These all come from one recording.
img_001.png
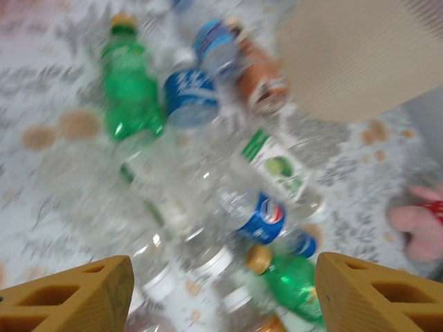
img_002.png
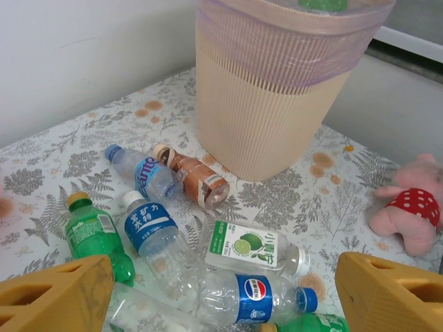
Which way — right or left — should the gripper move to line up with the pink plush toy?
Right.
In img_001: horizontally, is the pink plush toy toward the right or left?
Right.
